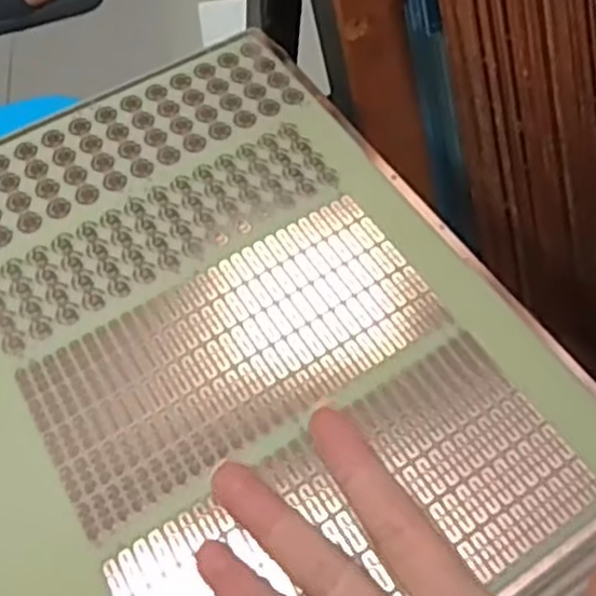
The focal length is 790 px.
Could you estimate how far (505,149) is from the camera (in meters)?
0.59

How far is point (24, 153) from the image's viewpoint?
53.7 centimetres

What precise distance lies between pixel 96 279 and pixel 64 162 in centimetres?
9.9

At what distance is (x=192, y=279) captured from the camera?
19.75 inches

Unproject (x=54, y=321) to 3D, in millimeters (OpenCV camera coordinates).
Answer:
(-149, 13, 479)

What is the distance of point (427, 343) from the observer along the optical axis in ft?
1.60

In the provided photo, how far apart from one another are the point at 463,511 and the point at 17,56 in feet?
3.49

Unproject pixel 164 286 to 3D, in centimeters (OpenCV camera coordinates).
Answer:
(-8.4, -0.9, 49.7)

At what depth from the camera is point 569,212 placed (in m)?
0.58

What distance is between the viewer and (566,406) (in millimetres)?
471

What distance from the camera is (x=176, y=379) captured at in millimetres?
469

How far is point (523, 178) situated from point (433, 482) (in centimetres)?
25.2

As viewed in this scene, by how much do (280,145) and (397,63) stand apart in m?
0.14

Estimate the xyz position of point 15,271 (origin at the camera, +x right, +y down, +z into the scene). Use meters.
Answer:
(-0.180, -0.018, 0.493)

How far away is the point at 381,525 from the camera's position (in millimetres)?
271

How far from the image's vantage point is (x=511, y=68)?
0.53 meters
